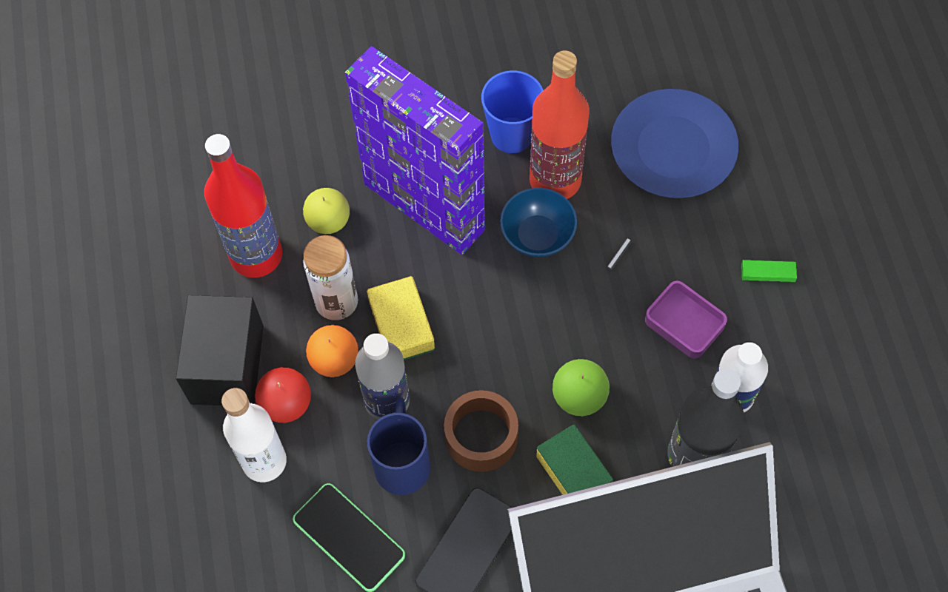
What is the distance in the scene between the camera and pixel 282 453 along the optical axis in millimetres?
1811

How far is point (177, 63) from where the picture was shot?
6.939 ft

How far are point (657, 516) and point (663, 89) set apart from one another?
2.289ft

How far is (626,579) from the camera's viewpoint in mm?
1716

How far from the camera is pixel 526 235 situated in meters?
1.977

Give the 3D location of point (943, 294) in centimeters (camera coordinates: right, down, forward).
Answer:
(65.9, -0.2, 193.3)

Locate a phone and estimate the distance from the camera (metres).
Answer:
(349, 537), 1.790 metres

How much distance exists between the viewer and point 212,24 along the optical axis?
2144 mm

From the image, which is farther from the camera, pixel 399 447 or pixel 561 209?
pixel 561 209

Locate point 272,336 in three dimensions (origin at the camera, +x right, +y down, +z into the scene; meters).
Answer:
(-0.281, 0.056, 1.921)

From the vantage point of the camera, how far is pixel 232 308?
183.2 cm

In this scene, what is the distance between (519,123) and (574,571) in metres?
0.636

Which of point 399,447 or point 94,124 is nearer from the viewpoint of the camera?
point 399,447

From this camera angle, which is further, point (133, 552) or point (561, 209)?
point (561, 209)

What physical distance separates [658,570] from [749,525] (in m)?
0.126

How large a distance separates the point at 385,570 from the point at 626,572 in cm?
31.0

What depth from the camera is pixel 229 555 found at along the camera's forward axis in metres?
1.791

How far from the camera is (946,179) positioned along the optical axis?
6.597ft

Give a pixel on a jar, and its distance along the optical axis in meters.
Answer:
(330, 277), 1.807 meters
